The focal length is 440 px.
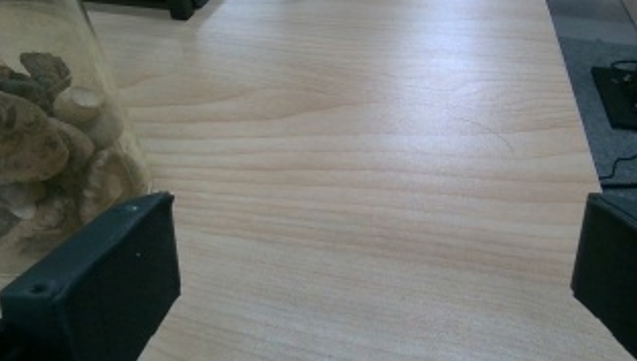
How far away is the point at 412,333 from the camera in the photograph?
124mm

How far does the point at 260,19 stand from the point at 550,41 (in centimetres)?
16.3

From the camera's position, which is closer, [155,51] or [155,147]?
[155,147]

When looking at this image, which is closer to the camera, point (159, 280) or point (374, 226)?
point (159, 280)

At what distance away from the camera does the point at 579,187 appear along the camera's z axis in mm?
160

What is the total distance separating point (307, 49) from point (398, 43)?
0.161 feet

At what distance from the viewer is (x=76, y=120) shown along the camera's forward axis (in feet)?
0.41

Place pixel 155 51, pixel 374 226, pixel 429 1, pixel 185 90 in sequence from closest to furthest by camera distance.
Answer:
pixel 374 226 < pixel 185 90 < pixel 155 51 < pixel 429 1

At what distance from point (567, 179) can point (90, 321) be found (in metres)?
0.16

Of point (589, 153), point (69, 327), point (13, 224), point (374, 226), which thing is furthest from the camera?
point (589, 153)

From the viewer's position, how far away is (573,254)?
0.14 metres

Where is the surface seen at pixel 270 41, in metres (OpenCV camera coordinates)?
(-0.025, -0.075, 0.239)

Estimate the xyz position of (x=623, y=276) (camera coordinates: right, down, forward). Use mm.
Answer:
(56, 18, 79)

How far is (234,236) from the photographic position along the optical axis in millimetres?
150

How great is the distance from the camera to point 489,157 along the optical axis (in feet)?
0.57

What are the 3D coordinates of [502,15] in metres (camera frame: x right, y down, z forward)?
(0.109, -0.098, 0.256)

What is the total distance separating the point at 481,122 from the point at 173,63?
0.15 metres

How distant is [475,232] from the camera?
5.82 inches

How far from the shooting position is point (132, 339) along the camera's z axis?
7.5 centimetres

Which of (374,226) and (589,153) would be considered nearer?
(374,226)

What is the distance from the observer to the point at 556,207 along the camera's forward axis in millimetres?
154

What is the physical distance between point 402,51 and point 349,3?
0.06 meters

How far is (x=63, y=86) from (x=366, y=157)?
4.09 inches
